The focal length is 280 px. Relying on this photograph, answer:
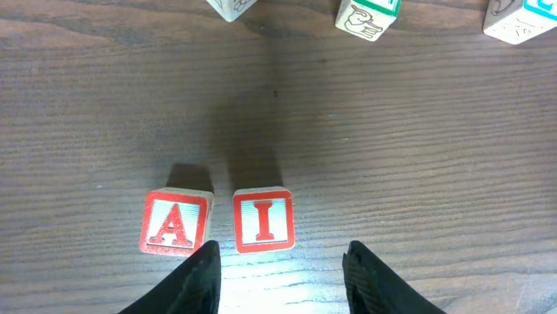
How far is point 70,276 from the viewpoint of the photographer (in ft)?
0.521

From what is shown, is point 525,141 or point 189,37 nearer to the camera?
point 189,37

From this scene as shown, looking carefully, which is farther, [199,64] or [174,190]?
[199,64]

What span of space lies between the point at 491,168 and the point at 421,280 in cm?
9.1

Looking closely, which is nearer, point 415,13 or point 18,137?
point 18,137

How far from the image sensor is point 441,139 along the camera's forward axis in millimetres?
190

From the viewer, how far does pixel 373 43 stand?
0.186 m

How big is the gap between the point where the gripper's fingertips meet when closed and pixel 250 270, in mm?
86

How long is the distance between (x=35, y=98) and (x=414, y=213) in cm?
24.1

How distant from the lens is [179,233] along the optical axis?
0.138 meters

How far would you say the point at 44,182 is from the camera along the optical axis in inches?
6.25

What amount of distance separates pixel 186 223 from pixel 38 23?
0.146 meters

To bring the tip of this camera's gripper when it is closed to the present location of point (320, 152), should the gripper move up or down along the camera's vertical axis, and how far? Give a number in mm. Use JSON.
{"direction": "up", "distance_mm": 37}

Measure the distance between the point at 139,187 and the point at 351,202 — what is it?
129 millimetres

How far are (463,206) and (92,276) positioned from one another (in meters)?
0.236

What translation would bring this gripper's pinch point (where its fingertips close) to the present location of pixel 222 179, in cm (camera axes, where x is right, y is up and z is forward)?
(-3.4, 2.1, 7.6)

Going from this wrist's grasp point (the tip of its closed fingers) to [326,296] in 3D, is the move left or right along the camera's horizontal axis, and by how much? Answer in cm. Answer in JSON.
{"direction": "right", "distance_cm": 3.0}

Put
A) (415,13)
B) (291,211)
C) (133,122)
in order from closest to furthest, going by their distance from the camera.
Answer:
1. (291,211)
2. (133,122)
3. (415,13)

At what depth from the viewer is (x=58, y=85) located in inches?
6.36

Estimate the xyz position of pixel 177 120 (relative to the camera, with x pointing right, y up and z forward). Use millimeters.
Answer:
(-62, 22, 169)

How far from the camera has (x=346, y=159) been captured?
0.181 m

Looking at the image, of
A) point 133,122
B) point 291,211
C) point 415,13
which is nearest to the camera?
point 291,211

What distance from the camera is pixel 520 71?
200 mm

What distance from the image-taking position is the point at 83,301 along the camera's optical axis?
15.9cm

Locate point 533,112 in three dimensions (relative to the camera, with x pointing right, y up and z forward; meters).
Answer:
(0.181, 0.032, 0.200)

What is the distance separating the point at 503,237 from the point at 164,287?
22.4 cm

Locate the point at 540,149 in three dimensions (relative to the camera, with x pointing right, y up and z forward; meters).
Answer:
(0.186, 0.006, 0.200)
